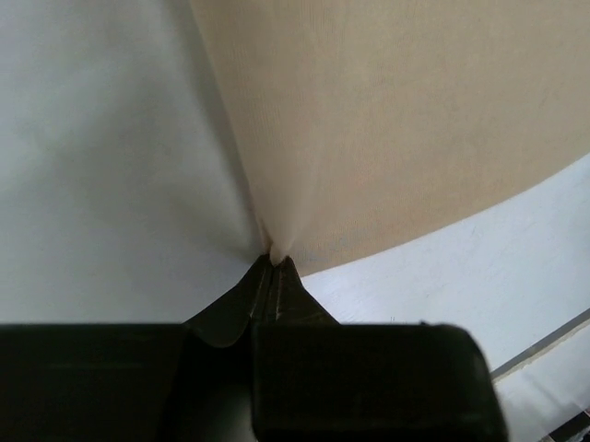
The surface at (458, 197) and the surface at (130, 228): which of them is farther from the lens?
the surface at (458, 197)
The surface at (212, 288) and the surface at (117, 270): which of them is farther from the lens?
the surface at (212, 288)
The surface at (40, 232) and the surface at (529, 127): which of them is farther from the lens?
the surface at (529, 127)
